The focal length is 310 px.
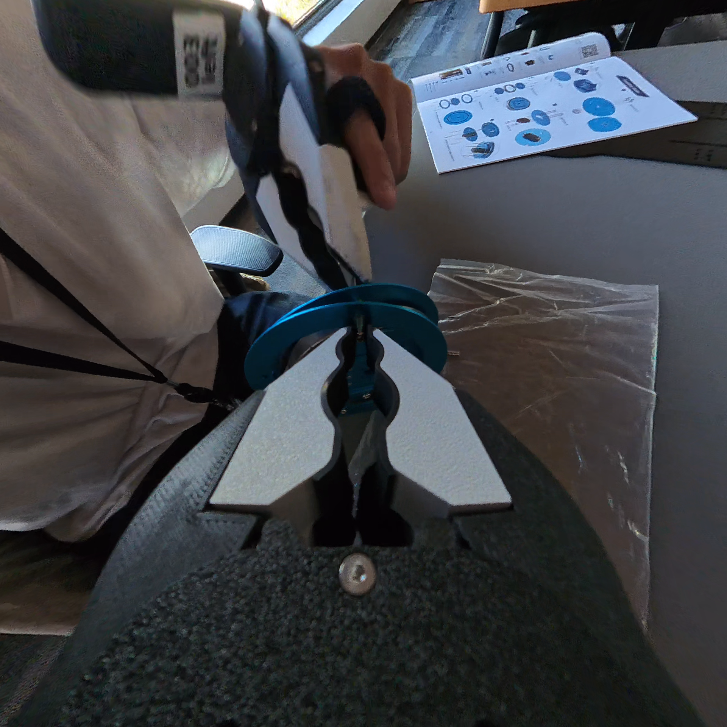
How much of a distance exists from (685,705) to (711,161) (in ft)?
1.572

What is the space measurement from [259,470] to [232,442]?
0.040 ft

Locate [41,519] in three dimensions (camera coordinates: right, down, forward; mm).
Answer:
(-346, 168, 328)

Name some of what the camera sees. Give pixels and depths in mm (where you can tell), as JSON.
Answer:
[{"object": "assembly", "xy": [397, 314], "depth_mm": 146}, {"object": "open instruction booklet", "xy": [543, 106], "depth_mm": 412}, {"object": "grey table", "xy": [511, 212], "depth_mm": 324}, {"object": "chair armrest", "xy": [236, 248], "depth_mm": 572}, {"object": "clear plastic bag", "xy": [543, 354]}]

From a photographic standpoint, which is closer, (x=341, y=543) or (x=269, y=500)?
(x=269, y=500)

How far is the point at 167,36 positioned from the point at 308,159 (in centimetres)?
9.1

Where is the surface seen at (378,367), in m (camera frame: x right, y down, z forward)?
(0.005, 0.001, 0.106)

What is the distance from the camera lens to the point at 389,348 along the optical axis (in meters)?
0.116

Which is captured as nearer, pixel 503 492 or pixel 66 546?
pixel 503 492

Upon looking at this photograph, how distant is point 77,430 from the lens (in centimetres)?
31.2

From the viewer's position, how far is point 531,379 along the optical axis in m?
0.227

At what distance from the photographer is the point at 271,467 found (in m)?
0.072

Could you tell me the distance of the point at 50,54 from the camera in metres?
0.134

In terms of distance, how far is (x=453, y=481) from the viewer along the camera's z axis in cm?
6.8

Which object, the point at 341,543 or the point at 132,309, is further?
the point at 132,309

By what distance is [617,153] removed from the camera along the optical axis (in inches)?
13.37

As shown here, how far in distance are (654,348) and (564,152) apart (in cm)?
27.2

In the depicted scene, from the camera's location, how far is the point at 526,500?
0.064m
